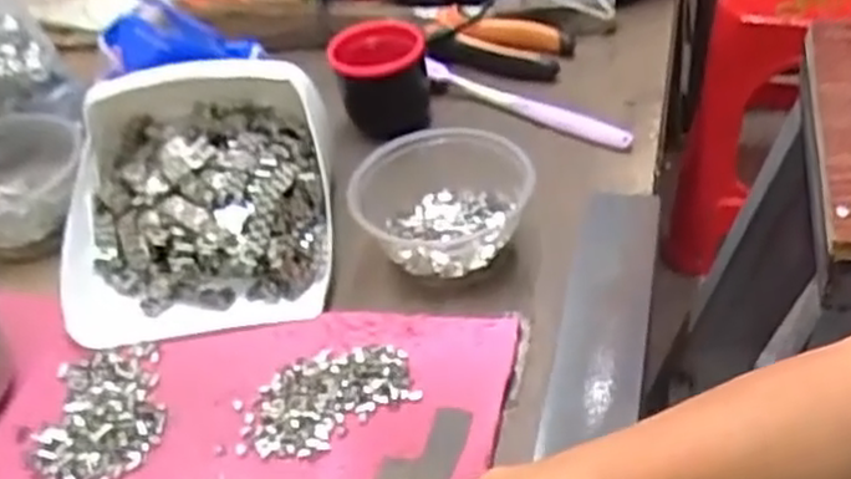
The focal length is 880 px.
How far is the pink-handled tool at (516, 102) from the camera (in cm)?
63.6
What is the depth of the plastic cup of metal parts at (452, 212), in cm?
53.6
